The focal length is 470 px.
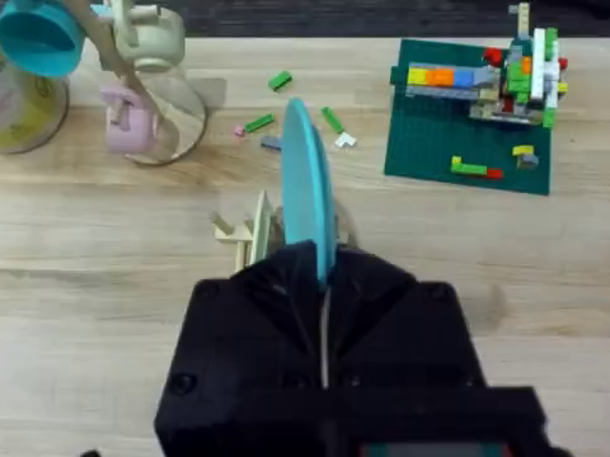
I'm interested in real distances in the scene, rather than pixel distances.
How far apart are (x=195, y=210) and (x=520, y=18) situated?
0.349 m

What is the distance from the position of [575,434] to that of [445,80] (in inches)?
12.73

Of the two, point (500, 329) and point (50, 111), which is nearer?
point (500, 329)

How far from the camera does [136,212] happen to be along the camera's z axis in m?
0.475

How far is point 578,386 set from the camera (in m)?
0.396

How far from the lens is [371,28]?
1.417 meters

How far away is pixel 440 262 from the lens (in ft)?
1.427

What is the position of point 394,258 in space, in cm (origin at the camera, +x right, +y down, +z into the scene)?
(8.5, 2.8, 44.0)

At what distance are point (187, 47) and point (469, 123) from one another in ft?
1.047

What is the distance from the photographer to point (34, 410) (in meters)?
0.430

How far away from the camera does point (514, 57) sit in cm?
37.4

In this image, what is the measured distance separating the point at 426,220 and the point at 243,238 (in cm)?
17.7

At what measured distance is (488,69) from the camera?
1.304ft

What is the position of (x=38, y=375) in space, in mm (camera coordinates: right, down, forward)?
(-245, 136, 438)

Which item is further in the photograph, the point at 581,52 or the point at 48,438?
the point at 581,52

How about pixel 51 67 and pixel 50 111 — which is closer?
pixel 51 67

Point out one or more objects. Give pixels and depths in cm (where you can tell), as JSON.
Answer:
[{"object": "green baseplate", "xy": [473, 117], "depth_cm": 43.4}, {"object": "turquoise plate", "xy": [304, 179]}, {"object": "teal cup", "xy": [38, 37], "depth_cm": 34.9}]

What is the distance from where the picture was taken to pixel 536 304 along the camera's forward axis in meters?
0.417
